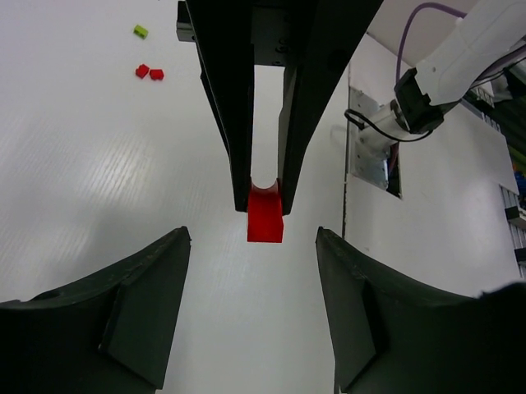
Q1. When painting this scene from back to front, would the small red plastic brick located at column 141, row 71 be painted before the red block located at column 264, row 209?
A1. yes

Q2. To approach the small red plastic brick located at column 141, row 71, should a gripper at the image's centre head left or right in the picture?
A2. left

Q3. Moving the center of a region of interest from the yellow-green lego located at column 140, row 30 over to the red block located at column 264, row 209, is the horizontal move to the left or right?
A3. right

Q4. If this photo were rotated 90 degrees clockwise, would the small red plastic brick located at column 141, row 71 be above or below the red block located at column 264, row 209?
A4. above

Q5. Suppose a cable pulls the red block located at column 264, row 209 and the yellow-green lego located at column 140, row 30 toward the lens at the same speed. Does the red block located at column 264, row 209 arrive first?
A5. yes

